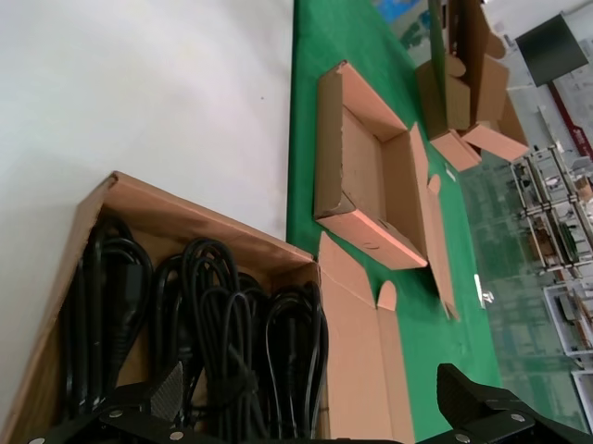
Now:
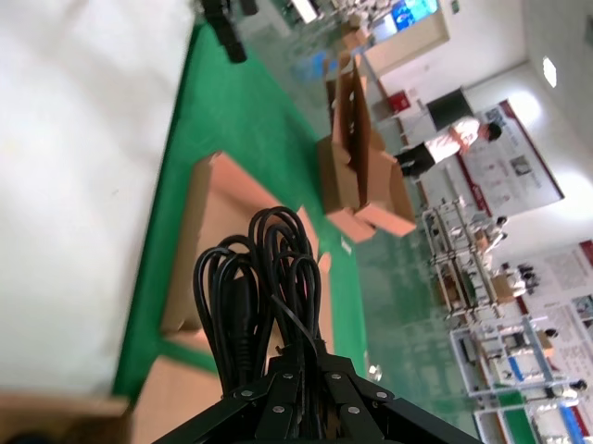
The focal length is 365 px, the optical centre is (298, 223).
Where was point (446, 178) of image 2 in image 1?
[540, 121]
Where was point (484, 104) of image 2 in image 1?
[589, 31]
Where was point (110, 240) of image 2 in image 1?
[265, 137]
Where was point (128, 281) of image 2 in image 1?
[283, 173]
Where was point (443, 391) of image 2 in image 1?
[535, 350]
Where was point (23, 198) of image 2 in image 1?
[202, 92]
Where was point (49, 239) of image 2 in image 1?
[224, 128]
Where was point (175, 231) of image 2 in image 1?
[313, 135]
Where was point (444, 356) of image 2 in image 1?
[536, 314]
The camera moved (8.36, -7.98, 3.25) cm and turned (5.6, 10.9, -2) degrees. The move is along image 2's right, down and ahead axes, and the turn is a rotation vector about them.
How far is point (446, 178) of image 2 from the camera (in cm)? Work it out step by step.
Match in image 1: (540, 121)
Lens distortion: small
With the camera's turn undone = (540, 121) rotated by (-5.6, -10.9, 2) degrees = (449, 173)
Parallax in y = 173 - 178 = -5 px, too small to triangulate
Estimated depth ~ 544.1 cm
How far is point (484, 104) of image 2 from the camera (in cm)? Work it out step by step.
Match in image 1: (589, 31)
Lens distortion: small
With the camera's turn undone = (589, 31) rotated by (-5.6, -10.9, 2) degrees = (485, 101)
Parallax in y = 101 - 104 = -3 px, too small to triangulate
Estimated depth ~ 567.6 cm
